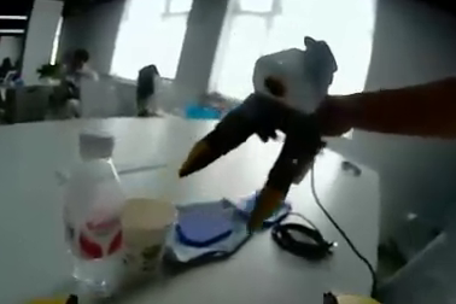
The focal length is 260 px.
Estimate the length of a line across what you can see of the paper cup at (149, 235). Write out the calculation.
Physical span ≈ 9.5 cm
Endpoints: (149, 199), (149, 275)
Apparent span = 275 - 199 = 76 px
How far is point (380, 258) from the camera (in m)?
1.484
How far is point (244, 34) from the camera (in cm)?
257.9
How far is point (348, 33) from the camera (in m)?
1.818
